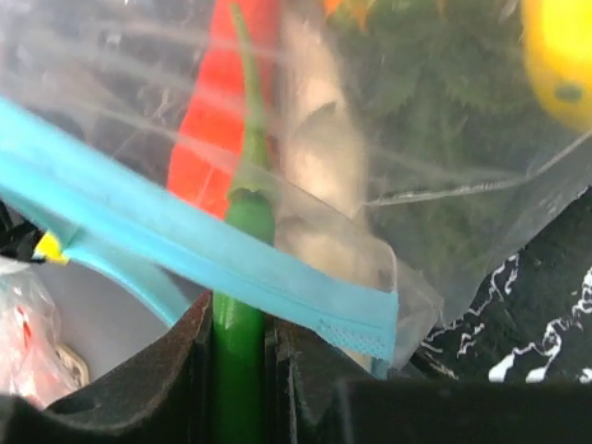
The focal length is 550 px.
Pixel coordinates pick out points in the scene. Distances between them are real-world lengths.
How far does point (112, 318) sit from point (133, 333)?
0.132ft

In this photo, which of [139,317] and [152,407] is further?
[139,317]

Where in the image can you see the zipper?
(55, 177)

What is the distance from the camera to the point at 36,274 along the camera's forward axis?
2.421 ft

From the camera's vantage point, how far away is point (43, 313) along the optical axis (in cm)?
71.0

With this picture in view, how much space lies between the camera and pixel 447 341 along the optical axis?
0.321 m

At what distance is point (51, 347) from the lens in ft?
2.327

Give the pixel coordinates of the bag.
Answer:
(448,171)

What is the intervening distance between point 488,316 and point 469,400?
284 millimetres

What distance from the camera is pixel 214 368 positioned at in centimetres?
11.0

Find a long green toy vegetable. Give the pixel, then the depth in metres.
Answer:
[239, 360], 0.111 metres

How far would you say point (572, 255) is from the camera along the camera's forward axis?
264mm

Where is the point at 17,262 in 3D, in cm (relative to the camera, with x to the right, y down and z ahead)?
(-20.7, 3.0, 40.0)

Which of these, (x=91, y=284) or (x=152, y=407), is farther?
(x=91, y=284)

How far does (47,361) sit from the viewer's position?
70.2 centimetres

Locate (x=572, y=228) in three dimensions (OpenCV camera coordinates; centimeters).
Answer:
(12.9, 0.3, 26.2)

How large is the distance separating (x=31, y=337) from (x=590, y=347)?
65.7 cm

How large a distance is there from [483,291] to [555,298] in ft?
0.121

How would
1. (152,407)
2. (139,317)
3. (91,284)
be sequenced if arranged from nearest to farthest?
(152,407), (139,317), (91,284)

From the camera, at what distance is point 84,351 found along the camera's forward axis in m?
0.695
